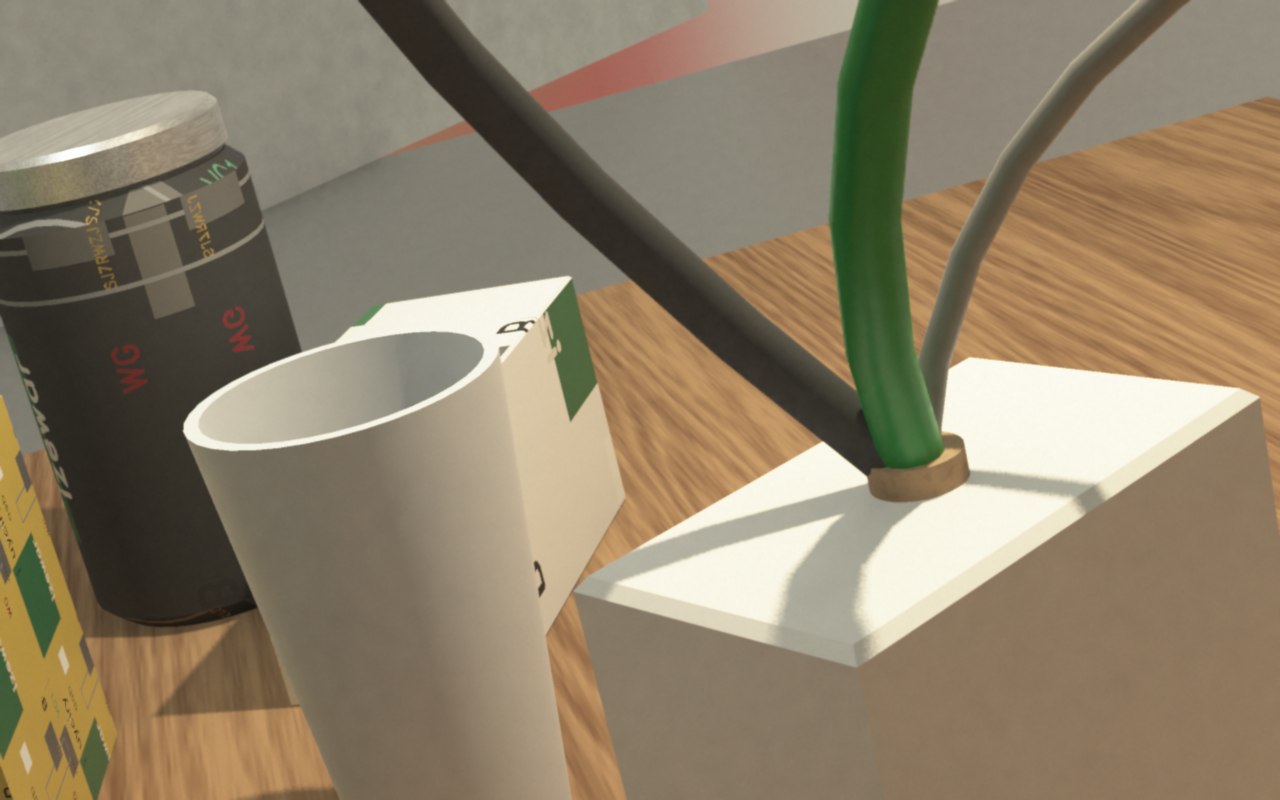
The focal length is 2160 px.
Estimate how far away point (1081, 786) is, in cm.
31.8
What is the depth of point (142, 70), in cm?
454.1
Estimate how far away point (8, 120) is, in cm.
430.1
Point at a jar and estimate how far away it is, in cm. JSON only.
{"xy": [138, 334], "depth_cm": 59.9}
